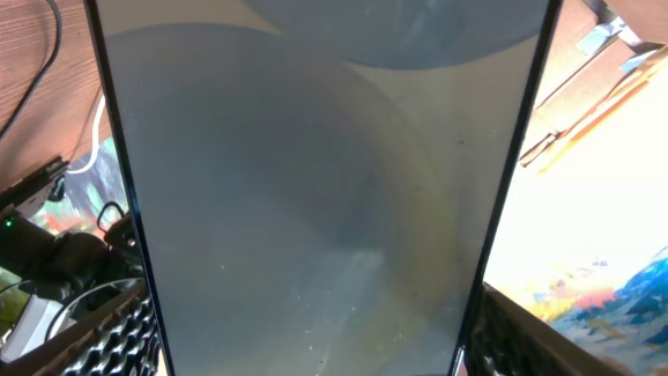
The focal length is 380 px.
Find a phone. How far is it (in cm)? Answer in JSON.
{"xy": [319, 81], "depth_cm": 6.9}
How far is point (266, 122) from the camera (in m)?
0.072
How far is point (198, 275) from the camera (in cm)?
8.6
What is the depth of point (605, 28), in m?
0.766
